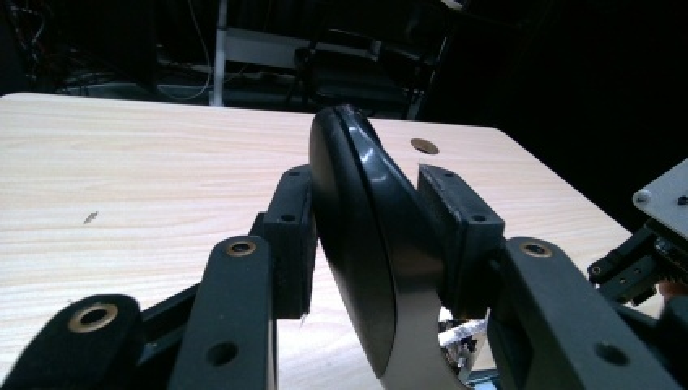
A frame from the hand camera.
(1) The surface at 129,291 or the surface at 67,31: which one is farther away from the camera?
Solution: surface at 67,31
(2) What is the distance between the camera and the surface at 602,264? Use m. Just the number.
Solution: 0.23
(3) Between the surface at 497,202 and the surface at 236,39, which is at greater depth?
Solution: surface at 236,39
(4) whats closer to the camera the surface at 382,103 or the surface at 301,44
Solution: surface at 382,103
